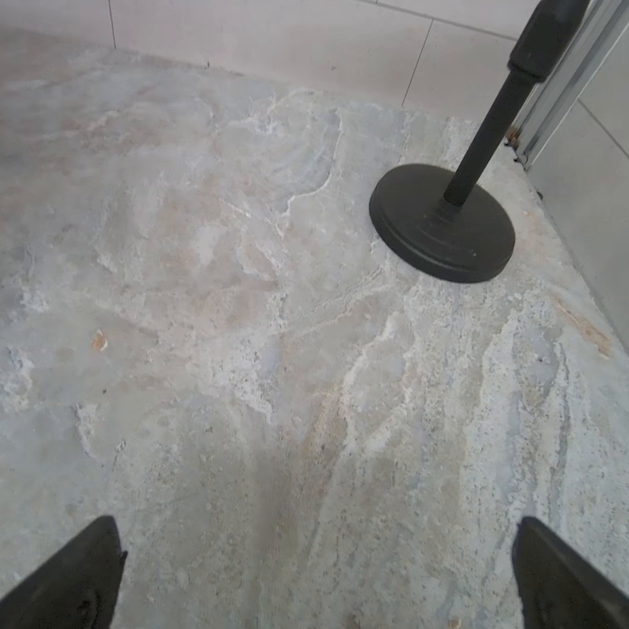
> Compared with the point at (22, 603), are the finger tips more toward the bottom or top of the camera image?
The finger tips are nearer the top of the camera image than the point at (22, 603).
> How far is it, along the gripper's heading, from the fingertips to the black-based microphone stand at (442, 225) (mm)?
Depth-wise, along the approach, the black-based microphone stand at (442, 225) lies in front of the fingers by 220 mm.
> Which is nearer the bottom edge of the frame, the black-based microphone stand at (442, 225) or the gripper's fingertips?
The gripper's fingertips are nearer the bottom of the frame than the black-based microphone stand at (442, 225).
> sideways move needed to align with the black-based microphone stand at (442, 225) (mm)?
For the fingers to line up with the black-based microphone stand at (442, 225), the hand should shift 93 mm right.
